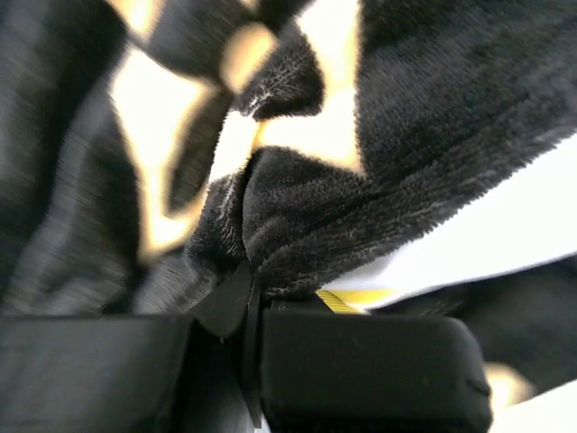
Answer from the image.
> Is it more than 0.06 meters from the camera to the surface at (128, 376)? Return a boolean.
False
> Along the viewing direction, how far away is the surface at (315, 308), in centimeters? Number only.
8.5
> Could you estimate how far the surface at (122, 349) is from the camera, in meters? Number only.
0.032
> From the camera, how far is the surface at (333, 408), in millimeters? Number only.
29
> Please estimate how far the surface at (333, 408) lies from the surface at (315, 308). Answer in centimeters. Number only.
5.6
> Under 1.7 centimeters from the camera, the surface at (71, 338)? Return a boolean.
False
